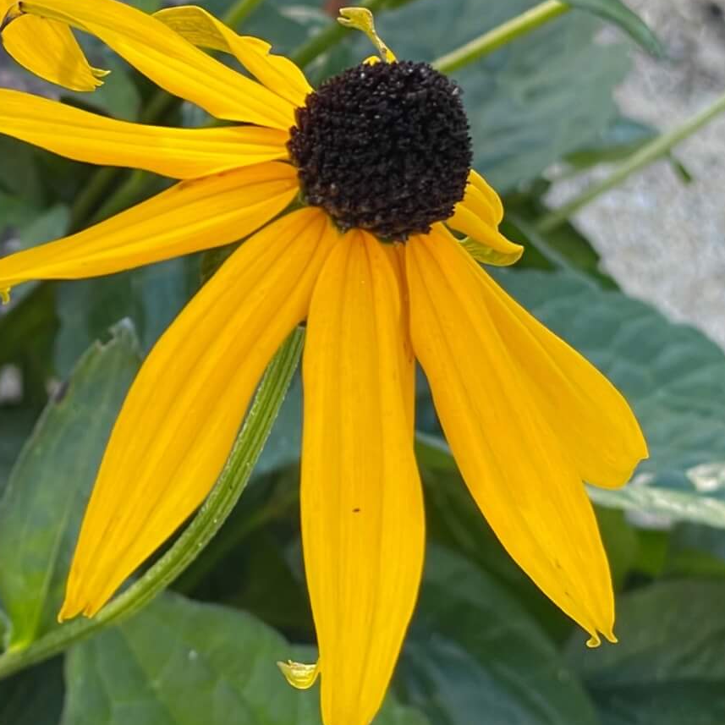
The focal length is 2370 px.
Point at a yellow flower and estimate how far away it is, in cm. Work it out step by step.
Pixel: (366, 309)
Endpoints: (22, 3), (594, 640)
Size in the image = √((594 − 22)² + (640 − 3)²) = 856 px
Actual size ≈ 6.2 cm
Distance = focal length × actual size / size in the image = 2370 × 6.2 / 856 = 17.2 cm
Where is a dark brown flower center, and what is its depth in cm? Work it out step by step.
Pixel: (383, 148)
Endpoints: (287, 145), (470, 150)
Size in the image = √((470 − 287)² + (150 − 145)²) = 183 px
Actual size ≈ 1.3 cm
Distance = focal length × actual size / size in the image = 2370 × 1.3 / 183 = 16.8 cm
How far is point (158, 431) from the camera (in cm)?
16.6
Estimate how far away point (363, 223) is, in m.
0.17
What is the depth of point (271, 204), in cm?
17.3
